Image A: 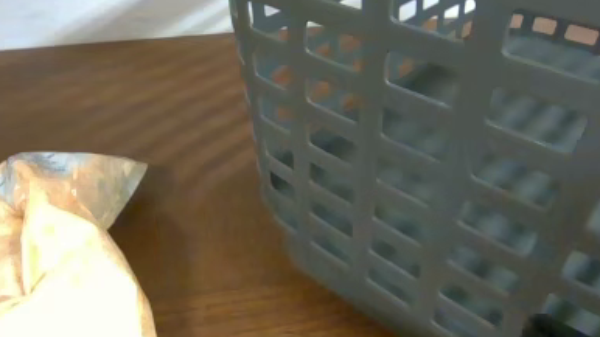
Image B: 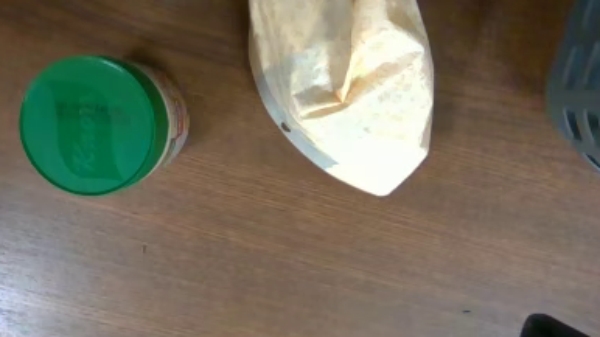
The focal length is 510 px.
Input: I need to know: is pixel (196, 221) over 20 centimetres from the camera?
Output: Yes
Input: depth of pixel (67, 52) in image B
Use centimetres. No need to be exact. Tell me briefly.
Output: Estimated at 30 centimetres.
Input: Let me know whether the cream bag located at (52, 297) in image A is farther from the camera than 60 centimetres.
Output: No
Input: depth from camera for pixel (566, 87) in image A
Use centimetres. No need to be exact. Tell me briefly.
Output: Around 13 centimetres.
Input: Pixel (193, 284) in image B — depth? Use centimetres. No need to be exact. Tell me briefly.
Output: About 32 centimetres from the camera.
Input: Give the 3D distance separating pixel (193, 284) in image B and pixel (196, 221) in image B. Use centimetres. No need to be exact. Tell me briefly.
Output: About 4 centimetres.
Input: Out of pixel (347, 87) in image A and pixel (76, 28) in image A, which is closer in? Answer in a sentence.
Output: It looks like pixel (347, 87) in image A is nearer.
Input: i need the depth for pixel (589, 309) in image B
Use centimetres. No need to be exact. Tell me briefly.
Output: Somewhere near 33 centimetres.
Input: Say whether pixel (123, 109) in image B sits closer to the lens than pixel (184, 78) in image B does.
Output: Yes
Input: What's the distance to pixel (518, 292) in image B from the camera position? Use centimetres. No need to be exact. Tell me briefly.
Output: 33 centimetres, roughly.
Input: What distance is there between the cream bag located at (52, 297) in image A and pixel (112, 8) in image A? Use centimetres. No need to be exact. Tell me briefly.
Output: 43 centimetres
